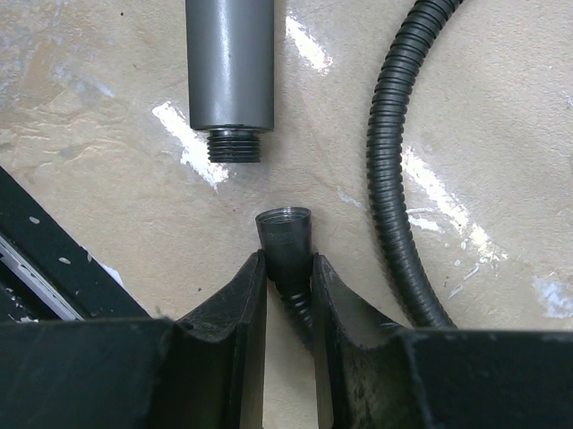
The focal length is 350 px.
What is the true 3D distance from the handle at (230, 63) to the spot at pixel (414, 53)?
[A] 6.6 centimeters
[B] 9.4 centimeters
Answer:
A
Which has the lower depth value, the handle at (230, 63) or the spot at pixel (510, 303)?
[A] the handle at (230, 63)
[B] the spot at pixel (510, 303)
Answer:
A
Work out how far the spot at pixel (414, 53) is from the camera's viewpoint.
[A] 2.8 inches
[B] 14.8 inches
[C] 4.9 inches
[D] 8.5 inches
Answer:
C
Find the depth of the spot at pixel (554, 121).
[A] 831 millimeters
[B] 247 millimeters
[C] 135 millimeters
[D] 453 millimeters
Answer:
C
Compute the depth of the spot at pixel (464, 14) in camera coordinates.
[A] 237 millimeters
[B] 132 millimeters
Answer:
B
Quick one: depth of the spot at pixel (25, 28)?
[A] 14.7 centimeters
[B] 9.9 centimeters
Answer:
A
